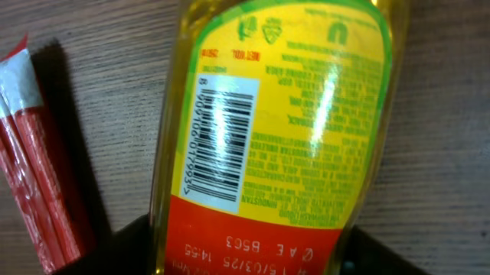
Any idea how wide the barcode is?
16mm
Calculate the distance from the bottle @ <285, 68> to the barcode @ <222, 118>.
20mm
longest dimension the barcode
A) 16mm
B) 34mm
B)
